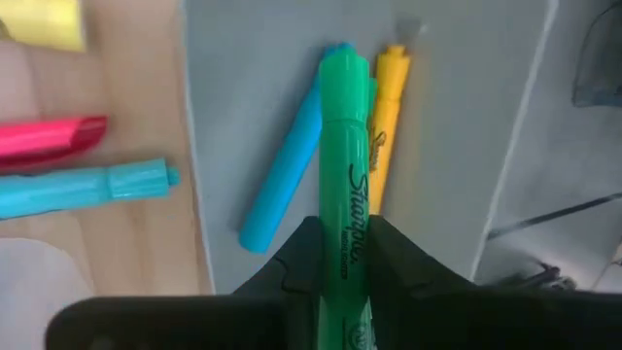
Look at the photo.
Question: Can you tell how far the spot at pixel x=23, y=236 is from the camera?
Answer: about 14.0 centimetres

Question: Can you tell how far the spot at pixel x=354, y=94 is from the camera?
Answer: about 9.3 centimetres

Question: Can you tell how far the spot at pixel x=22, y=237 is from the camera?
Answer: about 14.0 centimetres

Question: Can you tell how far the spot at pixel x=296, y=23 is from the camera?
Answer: about 15.7 centimetres

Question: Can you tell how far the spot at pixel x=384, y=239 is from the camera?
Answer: about 8.4 centimetres

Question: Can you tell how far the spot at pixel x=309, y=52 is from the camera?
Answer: about 16.6 centimetres

